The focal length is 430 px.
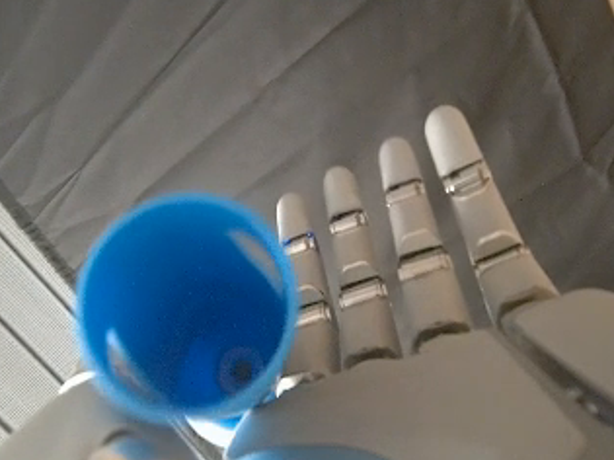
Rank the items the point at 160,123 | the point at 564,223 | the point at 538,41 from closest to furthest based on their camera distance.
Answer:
the point at 538,41
the point at 564,223
the point at 160,123

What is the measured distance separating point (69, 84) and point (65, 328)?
1052 mm

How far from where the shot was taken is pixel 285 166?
59.7 centimetres

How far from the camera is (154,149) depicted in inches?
24.86

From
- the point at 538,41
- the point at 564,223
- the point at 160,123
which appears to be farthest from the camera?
the point at 160,123

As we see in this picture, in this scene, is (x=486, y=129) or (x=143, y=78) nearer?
(x=486, y=129)

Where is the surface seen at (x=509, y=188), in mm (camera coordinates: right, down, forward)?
(259, -48, 559)

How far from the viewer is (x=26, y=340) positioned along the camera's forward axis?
131.5cm

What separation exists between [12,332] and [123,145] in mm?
992

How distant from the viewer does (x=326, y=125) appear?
0.567 m

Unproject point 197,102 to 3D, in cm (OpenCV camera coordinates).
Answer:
(-14.7, -15.7, 59.4)

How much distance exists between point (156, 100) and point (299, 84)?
0.203m

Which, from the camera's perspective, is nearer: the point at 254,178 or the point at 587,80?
the point at 587,80

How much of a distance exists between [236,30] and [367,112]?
0.187 metres

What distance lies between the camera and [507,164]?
549mm

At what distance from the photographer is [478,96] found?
1.727ft

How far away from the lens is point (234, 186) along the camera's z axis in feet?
2.050

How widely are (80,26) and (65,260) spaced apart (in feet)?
1.152

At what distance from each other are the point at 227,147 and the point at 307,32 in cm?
17.4

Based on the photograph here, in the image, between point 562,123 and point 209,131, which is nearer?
point 562,123

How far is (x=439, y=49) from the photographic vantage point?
20.27 inches

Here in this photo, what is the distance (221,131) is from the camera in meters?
0.600

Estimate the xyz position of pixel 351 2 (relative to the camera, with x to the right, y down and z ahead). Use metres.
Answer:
(0.052, -0.239, 0.512)
